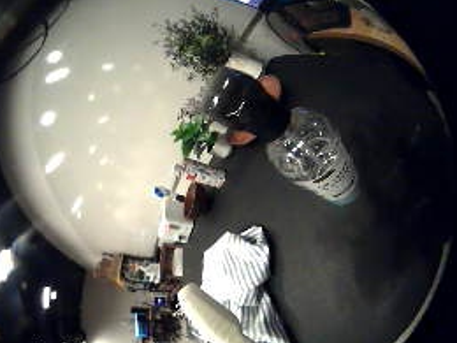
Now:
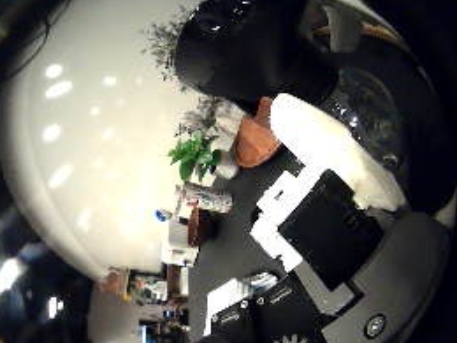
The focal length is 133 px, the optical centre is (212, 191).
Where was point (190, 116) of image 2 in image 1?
[191, 102]
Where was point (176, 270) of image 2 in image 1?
[169, 252]
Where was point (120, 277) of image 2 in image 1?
[113, 262]
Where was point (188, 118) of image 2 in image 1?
[190, 104]
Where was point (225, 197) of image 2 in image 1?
[220, 173]
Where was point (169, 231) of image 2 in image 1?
[166, 207]
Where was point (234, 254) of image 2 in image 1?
[227, 220]
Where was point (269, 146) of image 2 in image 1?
hidden
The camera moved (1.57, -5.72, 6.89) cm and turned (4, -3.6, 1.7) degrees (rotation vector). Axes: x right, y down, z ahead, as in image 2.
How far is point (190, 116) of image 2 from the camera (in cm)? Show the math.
Match in image 1: (191, 102)
Lens distortion: too large to triangulate
Depth ≈ 43.1 cm
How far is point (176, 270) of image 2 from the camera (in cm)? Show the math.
Match in image 1: (169, 252)
Lens distortion: too large to triangulate
Depth ≈ 134.9 cm
